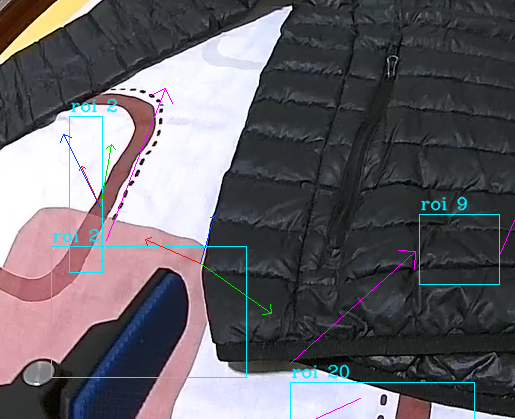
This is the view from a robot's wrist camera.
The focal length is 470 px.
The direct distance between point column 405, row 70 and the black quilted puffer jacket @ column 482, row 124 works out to 3.0 inches.
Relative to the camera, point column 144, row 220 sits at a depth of 13.1 inches.
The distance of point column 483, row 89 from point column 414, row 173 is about 4.0 inches.
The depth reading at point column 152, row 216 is 13.2 inches.
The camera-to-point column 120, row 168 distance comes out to 14.5 inches.
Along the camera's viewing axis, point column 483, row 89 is 12.4 inches out.
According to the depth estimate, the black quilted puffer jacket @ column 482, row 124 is 11.7 inches from the camera.
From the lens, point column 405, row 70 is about 13.2 inches away.
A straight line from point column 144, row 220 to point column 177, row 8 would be 9.8 inches long.
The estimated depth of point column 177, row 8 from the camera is 18.1 inches.
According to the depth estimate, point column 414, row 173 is 11.2 inches from the camera.
